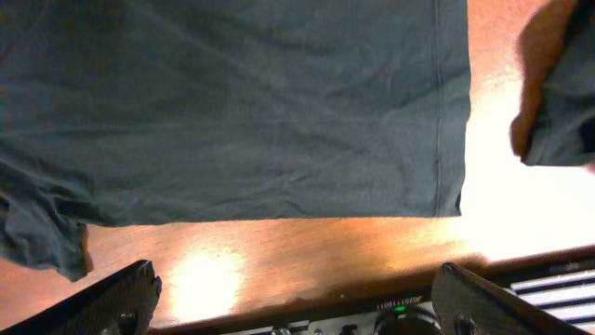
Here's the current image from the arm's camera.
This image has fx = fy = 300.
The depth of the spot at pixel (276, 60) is 271 millimeters.
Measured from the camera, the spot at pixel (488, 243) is 282 millimeters away.
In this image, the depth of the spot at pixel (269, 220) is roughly 327 millimeters.
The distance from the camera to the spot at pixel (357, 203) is 298 millimeters.
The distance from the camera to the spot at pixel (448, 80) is 246 millimeters.
